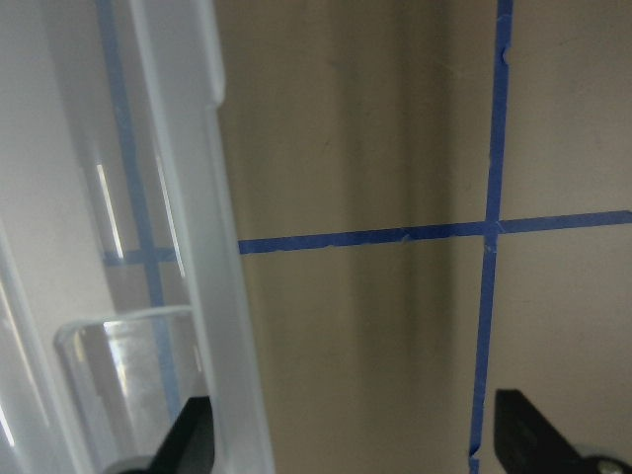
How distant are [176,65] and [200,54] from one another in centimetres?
1.6

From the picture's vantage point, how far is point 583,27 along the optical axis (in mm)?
289

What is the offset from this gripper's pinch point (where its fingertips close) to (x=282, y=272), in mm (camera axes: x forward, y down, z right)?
(161, -33, -36)

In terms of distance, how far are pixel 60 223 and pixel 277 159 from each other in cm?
14.6

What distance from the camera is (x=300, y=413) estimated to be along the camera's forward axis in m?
0.358

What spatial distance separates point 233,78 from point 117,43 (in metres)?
0.069

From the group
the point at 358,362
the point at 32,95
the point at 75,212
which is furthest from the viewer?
the point at 358,362

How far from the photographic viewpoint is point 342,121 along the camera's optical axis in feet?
0.962

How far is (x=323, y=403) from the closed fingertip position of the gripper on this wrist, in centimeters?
21.0

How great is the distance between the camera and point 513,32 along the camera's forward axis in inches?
11.26

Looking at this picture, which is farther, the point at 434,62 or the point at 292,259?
the point at 292,259

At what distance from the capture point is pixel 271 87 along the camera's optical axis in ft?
0.929

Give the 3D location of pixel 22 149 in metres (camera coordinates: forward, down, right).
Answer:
(0.279, -0.053, -0.181)

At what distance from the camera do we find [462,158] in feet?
1.010

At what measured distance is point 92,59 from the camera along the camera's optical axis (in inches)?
10.59

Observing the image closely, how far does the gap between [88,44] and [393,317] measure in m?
0.266

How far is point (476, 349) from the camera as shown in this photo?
355 mm

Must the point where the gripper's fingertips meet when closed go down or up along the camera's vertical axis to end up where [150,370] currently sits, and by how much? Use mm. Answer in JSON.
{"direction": "down", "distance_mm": 40}

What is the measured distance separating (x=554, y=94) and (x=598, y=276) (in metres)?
0.143

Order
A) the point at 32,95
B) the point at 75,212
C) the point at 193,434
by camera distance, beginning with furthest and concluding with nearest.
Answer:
the point at 75,212
the point at 32,95
the point at 193,434

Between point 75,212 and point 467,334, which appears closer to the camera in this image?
point 75,212

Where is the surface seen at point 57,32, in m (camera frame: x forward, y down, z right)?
(0.263, -0.118, -0.150)

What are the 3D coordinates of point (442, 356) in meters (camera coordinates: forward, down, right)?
(0.354, 0.093, 0.096)

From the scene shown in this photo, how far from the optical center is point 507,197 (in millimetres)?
319

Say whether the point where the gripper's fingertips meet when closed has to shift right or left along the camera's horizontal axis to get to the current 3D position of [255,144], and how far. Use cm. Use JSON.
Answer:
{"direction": "left", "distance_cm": 5.2}

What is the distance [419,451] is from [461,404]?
5.5cm
